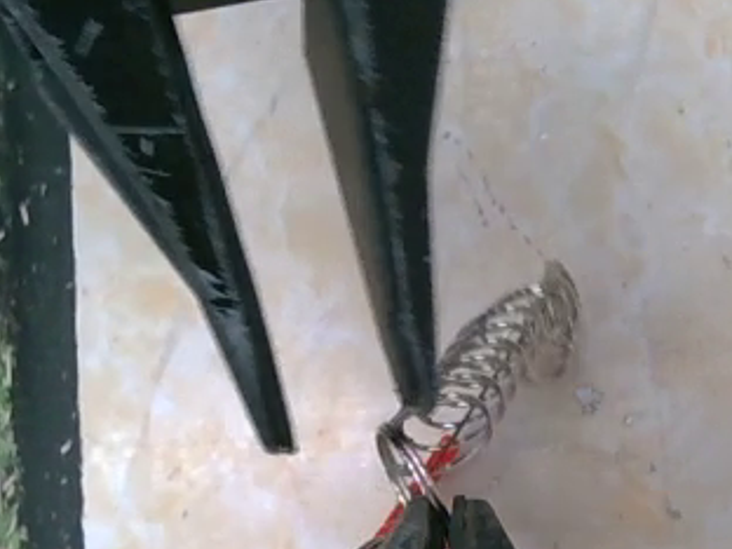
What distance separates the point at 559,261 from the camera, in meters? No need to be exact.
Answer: 0.29 meters.
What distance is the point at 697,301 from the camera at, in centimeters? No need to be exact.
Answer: 28 centimeters.
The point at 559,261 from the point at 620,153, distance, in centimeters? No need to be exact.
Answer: 4 centimeters.
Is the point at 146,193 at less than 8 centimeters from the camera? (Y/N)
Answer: N.
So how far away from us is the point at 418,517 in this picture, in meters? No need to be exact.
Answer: 0.13 meters.
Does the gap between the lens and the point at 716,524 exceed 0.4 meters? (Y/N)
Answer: N.
